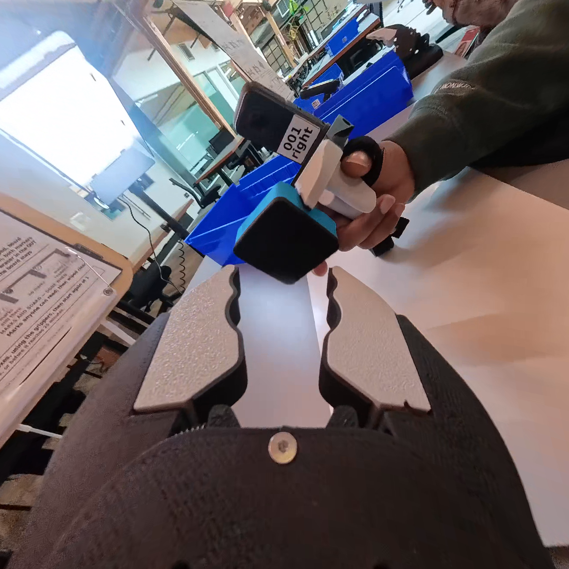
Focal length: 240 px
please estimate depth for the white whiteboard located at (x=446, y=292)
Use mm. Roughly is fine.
204 mm

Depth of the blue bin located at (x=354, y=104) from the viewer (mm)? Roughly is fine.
553 mm

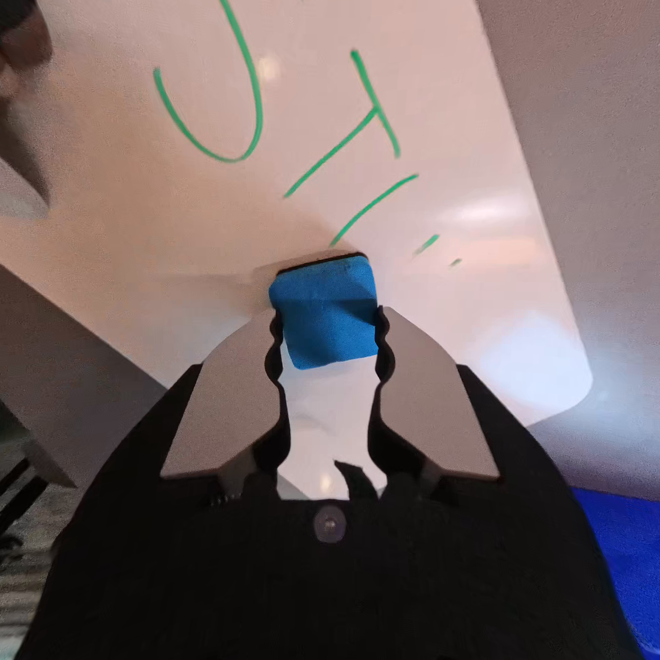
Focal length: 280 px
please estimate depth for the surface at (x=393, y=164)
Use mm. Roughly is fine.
123 mm

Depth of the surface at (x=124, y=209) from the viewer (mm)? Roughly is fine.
128 mm

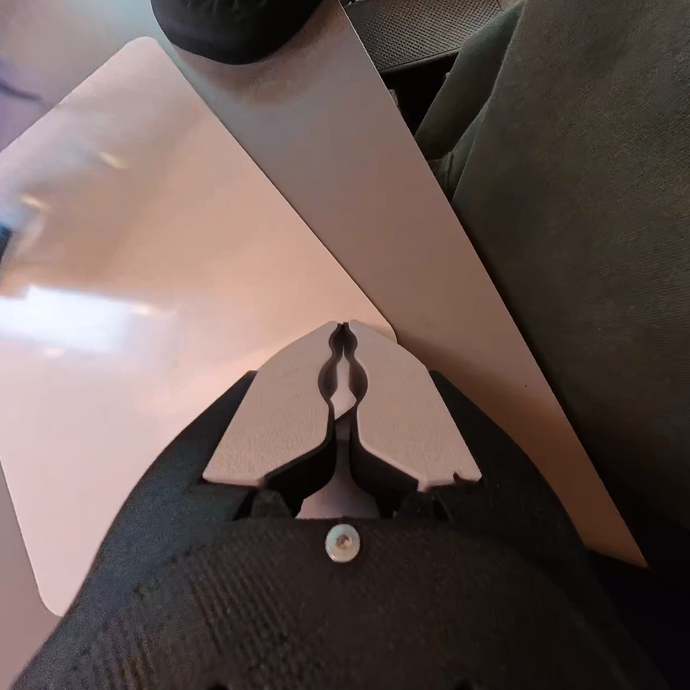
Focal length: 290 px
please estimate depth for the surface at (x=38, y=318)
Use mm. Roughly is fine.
191 mm

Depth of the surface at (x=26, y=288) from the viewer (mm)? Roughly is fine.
198 mm

